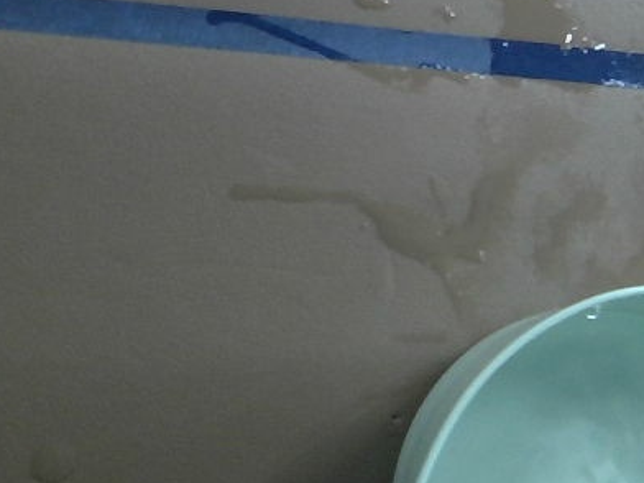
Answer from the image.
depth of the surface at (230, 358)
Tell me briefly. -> The distance between the lens and the surface at (230, 358) is 191 mm.
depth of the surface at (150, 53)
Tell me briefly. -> The distance between the lens and the surface at (150, 53) is 185 mm.
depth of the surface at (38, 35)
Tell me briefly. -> The distance between the lens and the surface at (38, 35) is 180 mm.
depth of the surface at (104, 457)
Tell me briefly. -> The distance between the lens and the surface at (104, 457) is 186 mm.
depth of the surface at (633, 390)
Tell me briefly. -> The distance between the lens and the surface at (633, 390) is 197 mm.
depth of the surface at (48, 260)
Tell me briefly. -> The distance between the lens and the surface at (48, 260) is 182 mm.
